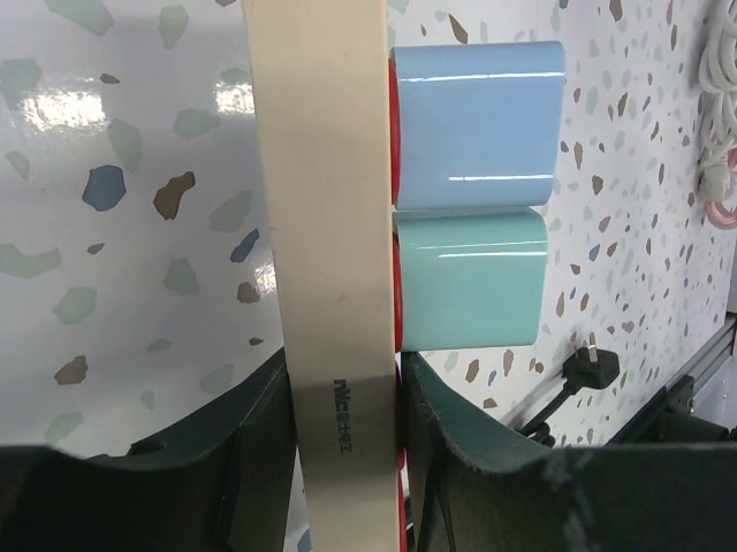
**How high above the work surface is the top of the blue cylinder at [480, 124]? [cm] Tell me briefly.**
It reaches 10.8 cm.

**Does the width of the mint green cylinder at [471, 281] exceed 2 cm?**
yep

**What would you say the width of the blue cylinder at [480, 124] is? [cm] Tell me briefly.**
The blue cylinder at [480, 124]: about 4.2 cm.

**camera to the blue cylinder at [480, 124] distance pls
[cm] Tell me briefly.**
The depth is 11.5 cm.

